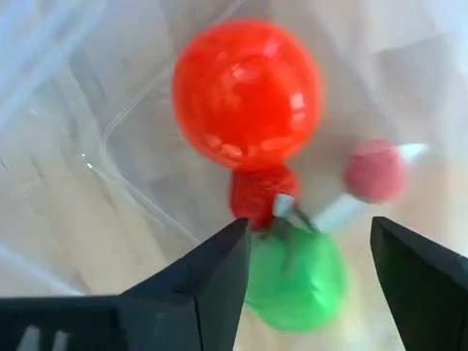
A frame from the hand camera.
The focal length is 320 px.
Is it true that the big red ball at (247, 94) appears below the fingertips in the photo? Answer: No.
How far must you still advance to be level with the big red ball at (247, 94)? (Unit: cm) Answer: 0.8 cm from the fingertips.
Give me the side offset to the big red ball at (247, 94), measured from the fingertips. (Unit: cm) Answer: 2.1 cm to the left to line up with the big red ball at (247, 94).
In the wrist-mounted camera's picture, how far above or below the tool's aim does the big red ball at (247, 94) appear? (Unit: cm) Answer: 4.5 cm up relative to the gripper axis.
